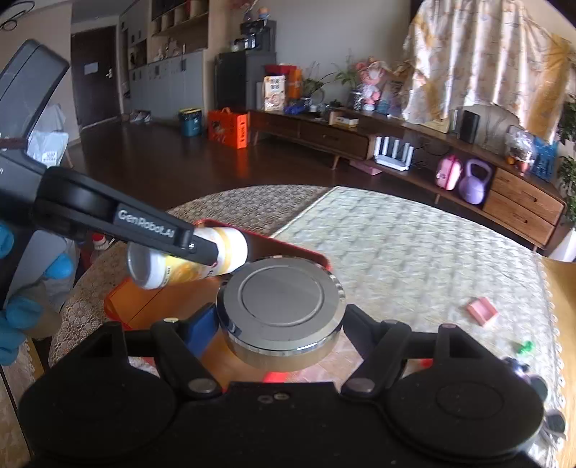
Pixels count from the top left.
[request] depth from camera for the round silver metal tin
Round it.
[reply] From where the picture was taken, the round silver metal tin is about 12 cm away.
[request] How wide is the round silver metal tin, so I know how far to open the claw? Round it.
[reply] Measured across, the round silver metal tin comes to 6 cm.
